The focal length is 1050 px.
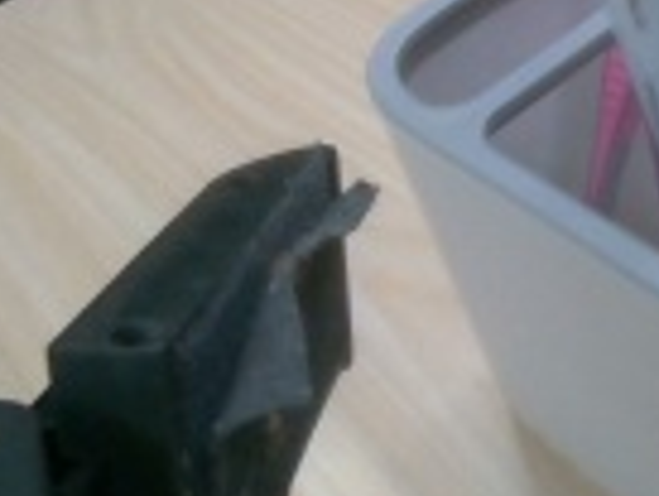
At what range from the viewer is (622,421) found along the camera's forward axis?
7.98 inches

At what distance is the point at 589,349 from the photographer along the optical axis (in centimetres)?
19.0

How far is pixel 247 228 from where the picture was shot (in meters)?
0.085

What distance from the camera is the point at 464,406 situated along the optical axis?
0.288 m

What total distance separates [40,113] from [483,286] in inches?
10.86

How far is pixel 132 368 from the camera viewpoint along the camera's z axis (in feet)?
0.233

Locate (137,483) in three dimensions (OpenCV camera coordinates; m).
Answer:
(-0.012, 0.015, 0.074)

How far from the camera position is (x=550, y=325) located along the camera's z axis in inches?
7.80

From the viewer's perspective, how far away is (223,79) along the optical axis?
1.404 ft

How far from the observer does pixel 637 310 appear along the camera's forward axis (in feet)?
0.519

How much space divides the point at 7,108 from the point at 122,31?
0.056 metres

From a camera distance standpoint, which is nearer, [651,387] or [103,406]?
[103,406]

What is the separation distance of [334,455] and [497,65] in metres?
0.122

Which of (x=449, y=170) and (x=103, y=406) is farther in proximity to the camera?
(x=449, y=170)

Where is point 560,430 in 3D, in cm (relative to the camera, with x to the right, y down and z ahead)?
(5.5, 4.3, 24.7)

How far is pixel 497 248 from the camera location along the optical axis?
195mm

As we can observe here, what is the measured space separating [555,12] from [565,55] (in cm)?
3.4

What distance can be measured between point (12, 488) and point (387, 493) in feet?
0.720

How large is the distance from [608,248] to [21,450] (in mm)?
106

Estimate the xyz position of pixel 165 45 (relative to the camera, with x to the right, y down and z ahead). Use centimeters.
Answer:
(-6.5, -8.5, 45.7)
